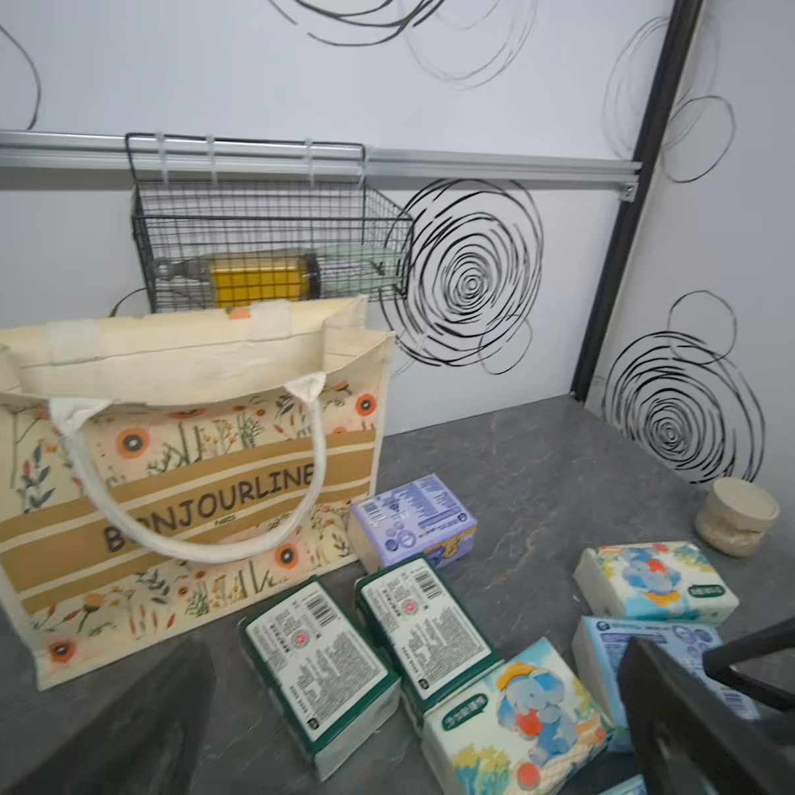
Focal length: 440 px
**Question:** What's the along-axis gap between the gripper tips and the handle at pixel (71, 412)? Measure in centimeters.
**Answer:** Roughly 21.3 cm ahead of the tips.

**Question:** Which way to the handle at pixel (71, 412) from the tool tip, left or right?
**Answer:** Left.

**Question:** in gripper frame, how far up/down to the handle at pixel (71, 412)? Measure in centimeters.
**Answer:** It's 5.8 cm down in the gripper's frame.

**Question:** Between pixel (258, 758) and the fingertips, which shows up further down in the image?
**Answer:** In the image, pixel (258, 758) appears further down.

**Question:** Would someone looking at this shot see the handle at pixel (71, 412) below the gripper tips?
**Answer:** No.

